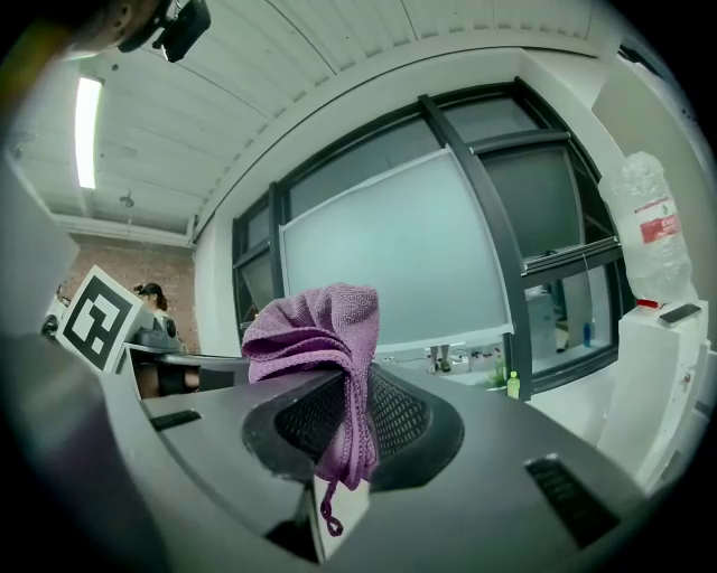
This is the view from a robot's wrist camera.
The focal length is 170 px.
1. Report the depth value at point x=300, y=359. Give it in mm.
86 millimetres
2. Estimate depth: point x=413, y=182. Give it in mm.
1007 millimetres
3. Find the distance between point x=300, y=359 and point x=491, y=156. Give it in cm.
135.0 centimetres
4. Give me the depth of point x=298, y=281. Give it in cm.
144.0 centimetres
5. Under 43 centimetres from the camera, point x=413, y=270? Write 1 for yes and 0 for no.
0
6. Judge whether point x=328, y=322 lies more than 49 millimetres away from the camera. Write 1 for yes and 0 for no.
1
